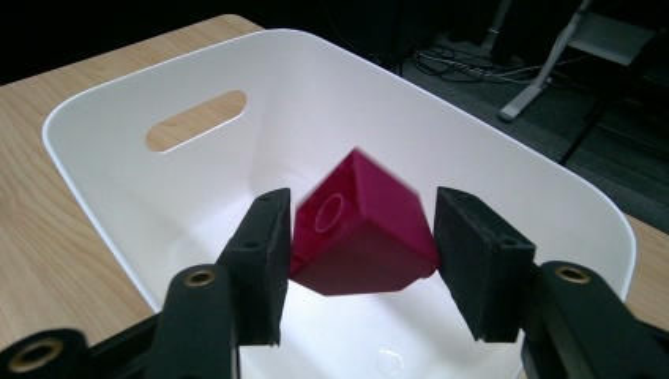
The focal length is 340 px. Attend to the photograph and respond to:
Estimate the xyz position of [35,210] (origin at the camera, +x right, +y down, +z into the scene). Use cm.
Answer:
(-26.8, 1.8, 30.6)

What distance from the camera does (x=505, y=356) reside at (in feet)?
0.80

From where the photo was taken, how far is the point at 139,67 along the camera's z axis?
466mm

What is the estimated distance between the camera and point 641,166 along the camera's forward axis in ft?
4.76

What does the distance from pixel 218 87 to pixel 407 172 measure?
0.15 metres

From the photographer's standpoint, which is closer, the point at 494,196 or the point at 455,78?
the point at 494,196

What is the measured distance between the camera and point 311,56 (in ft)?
0.84

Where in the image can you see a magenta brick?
(358, 229)

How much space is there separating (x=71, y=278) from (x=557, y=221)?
0.34 meters

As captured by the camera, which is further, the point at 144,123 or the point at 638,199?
the point at 638,199

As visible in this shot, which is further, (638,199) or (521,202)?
(638,199)

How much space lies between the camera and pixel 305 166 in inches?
13.08

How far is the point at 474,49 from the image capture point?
6.540 ft

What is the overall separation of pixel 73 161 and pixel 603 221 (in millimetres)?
268

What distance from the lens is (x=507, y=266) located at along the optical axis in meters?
0.07

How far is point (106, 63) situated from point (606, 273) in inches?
22.59

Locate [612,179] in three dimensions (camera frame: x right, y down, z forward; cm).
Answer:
(113.9, -4.7, 138.3)

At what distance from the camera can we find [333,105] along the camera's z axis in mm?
269
